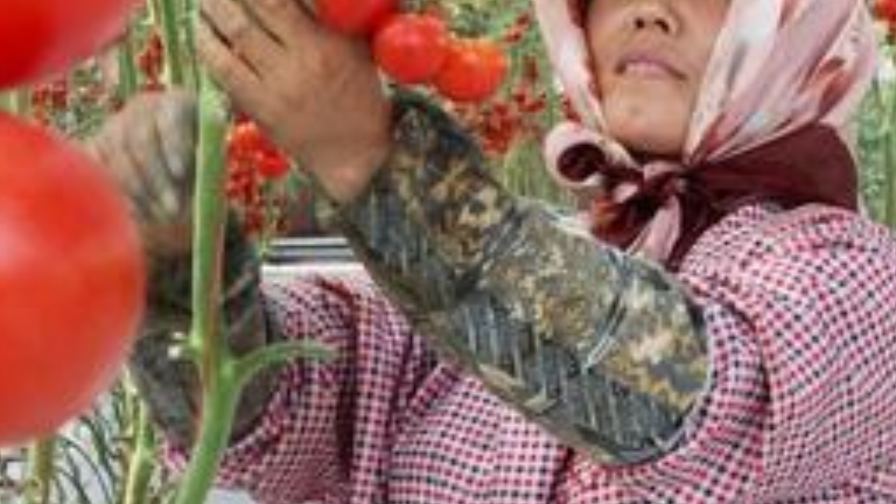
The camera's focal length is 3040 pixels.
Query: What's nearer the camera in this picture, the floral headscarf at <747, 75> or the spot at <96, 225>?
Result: spot at <96, 225>
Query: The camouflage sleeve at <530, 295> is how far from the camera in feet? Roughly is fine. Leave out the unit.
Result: 6
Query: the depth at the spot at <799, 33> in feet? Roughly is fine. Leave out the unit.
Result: 7
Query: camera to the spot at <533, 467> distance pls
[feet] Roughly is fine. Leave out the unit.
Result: 7
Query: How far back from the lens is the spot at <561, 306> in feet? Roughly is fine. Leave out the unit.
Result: 6
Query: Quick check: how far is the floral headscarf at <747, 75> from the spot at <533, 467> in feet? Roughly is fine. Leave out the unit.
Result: 1
